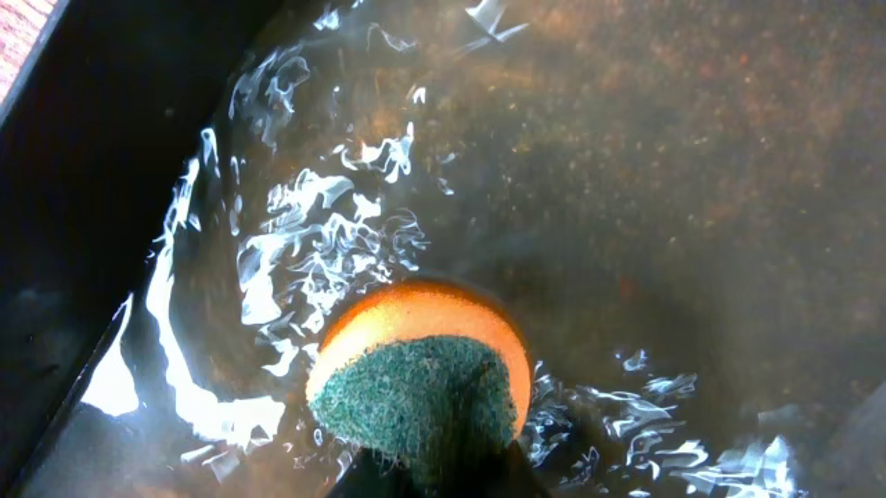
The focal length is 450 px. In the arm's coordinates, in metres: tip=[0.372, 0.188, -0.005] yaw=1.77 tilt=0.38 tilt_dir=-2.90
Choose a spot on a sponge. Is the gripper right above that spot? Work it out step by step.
Sponge: pixel (414, 381)
Spot straight below the gripper: (438, 403)
Offset right in the picture ~ -0.005 m
Offset up in the picture ~ 0.011 m
Picture right, in the arm's axes = (cos(yaw), sin(yaw)) = (cos(1.77), sin(1.77)) = (-0.198, 0.980)
Picture up, in the arm's axes = (-sin(yaw), cos(yaw)) = (-0.980, -0.198)
Move = offset right * picture right + offset up * picture up = -0.005 * (-0.198, 0.980) + 0.011 * (-0.980, -0.198) = (-0.010, -0.007) m
New position = tip + move = (0.372, 0.188) + (-0.010, -0.007) = (0.362, 0.181) m
Length of the move = sqrt((-0.010)**2 + (-0.007)**2) = 0.012 m
Lined up (within 0.02 m)? 0.012 < 0.02, so yes
